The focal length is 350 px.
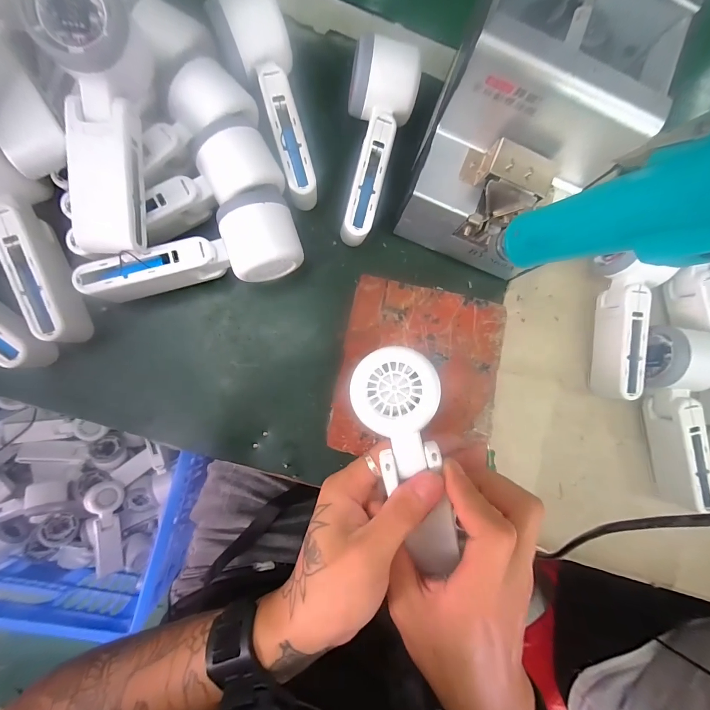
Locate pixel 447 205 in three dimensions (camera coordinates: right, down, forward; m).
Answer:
(0.069, -0.110, 0.255)

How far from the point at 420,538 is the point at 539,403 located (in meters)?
0.177

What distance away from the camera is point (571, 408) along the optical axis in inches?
13.21

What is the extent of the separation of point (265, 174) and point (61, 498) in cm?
73.8

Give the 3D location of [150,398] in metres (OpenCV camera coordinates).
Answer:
(-0.169, 0.036, 0.293)

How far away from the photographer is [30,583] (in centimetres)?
62.2

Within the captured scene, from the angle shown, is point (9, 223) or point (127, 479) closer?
point (9, 223)

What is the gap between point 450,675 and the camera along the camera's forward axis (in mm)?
196

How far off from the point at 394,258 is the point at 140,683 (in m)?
0.369

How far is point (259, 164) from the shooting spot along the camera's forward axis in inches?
10.79

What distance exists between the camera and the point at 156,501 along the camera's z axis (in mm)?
687

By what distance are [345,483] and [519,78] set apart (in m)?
0.271

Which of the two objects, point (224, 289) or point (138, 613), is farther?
point (138, 613)

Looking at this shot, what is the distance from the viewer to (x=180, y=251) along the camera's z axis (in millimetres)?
269

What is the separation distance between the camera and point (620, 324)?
306mm

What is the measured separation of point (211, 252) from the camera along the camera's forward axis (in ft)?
0.896

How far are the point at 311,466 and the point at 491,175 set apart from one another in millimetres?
269

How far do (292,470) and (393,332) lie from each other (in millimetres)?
149

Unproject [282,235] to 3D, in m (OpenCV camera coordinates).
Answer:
(-0.057, -0.095, 0.280)

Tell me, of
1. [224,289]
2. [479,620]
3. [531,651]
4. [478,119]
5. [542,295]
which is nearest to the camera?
[479,620]

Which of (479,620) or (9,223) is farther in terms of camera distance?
(9,223)

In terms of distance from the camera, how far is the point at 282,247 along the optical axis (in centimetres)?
28.2

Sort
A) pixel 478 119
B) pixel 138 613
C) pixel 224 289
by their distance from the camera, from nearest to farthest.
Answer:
pixel 478 119
pixel 224 289
pixel 138 613
